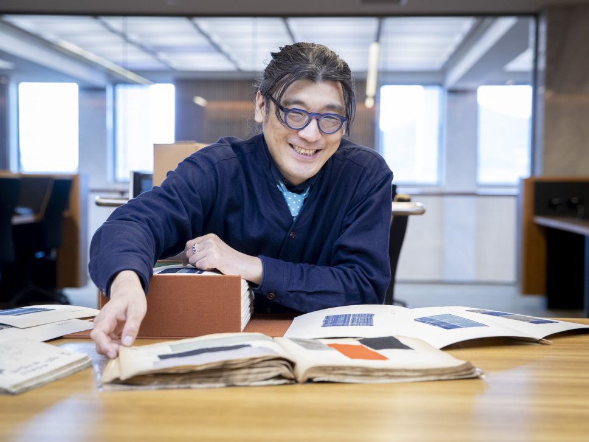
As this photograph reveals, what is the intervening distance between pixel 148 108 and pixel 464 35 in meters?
3.24

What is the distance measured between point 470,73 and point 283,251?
17.4 ft

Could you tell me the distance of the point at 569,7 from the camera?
574cm

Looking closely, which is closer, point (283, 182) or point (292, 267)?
point (292, 267)

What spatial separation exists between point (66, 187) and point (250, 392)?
4.56m

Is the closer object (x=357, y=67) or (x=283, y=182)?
(x=283, y=182)

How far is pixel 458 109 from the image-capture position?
6.22m

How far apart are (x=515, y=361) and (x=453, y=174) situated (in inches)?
218

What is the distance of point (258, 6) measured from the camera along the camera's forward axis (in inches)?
234

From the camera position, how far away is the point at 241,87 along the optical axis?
6.40 metres

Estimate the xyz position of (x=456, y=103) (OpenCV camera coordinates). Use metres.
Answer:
(1.60, -1.16, 6.22)

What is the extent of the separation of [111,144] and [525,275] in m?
4.16

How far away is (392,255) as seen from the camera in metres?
2.65

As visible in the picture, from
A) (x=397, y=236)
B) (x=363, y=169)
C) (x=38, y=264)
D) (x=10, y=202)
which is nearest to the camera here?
(x=363, y=169)

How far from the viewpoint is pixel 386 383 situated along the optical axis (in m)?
0.76

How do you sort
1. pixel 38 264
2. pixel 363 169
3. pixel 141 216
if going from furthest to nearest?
pixel 38 264, pixel 363 169, pixel 141 216

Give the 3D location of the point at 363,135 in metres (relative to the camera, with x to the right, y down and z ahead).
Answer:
(0.70, -0.86, 6.33)

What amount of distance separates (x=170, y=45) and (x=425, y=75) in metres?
2.57

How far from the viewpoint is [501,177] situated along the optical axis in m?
6.20

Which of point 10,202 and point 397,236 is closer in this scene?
point 397,236

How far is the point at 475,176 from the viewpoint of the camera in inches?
245

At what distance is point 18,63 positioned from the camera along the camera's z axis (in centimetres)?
635

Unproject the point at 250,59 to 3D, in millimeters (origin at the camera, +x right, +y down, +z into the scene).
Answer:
(-443, -1630, 6370)
